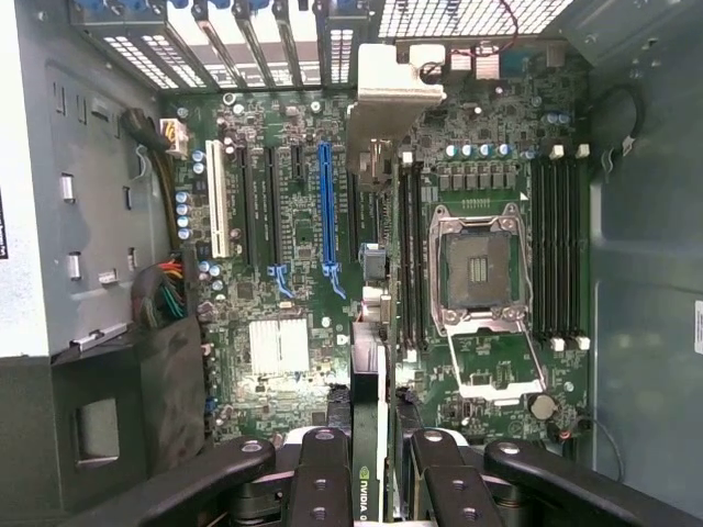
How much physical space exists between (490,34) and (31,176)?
28.3 cm

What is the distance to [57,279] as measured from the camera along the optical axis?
19.9 cm

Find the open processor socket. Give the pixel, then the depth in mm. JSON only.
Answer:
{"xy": [480, 268], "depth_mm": 339}

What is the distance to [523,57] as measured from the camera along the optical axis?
1.052ft

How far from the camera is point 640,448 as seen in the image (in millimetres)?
294

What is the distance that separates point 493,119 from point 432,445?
11.57 inches

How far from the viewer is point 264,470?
92 millimetres

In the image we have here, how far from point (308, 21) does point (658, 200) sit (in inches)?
9.37

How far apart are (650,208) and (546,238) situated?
7.6 centimetres

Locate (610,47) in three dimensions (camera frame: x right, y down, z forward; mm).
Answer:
(160, -136, 263)

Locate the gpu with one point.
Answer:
(375, 362)

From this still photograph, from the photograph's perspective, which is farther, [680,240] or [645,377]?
[645,377]

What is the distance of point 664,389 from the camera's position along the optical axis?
0.883 feet

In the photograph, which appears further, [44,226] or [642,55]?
[642,55]

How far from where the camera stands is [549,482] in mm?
86

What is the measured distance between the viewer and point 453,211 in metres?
0.336

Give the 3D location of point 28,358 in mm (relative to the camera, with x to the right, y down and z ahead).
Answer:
(-142, 40, 189)

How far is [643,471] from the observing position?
0.958 feet

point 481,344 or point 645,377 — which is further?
point 481,344
